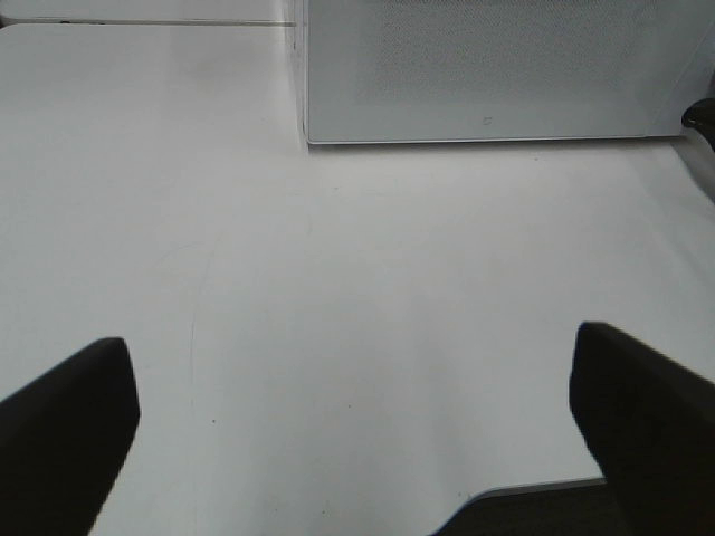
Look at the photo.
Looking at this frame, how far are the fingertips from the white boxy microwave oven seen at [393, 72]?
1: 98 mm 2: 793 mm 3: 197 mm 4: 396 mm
4: 396 mm
